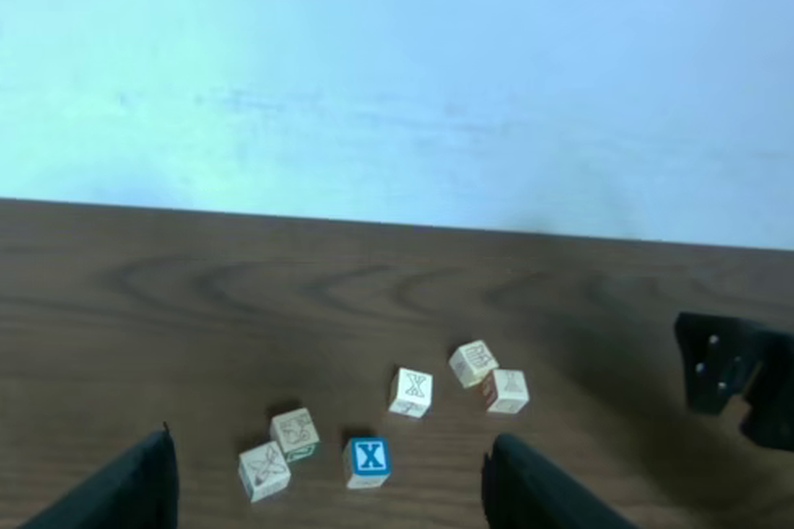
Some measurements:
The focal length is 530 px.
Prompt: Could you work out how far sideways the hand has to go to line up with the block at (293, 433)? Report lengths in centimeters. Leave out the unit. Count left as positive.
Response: 3.1

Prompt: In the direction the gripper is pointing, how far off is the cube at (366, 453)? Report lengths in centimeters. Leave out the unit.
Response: 24.3

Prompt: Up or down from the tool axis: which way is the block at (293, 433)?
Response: down

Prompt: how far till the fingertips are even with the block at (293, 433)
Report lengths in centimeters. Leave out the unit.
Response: 24.7

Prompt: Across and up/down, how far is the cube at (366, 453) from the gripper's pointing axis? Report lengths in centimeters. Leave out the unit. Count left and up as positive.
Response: (-2.7, -24.1)

